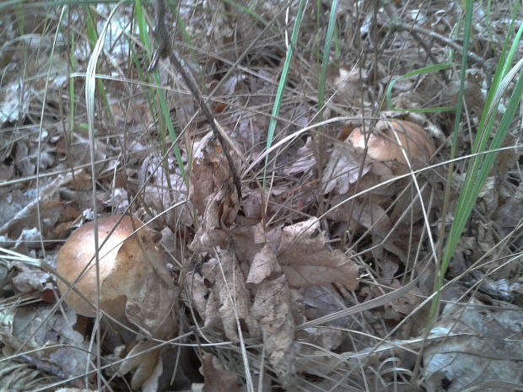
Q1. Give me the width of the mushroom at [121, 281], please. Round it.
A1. 0.08 meters

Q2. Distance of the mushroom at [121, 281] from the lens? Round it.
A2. 0.53 meters

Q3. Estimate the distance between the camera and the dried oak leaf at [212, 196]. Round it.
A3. 0.51 meters

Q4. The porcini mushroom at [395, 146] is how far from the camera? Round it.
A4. 0.64 meters

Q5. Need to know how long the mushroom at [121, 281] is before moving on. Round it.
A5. 0.11 meters

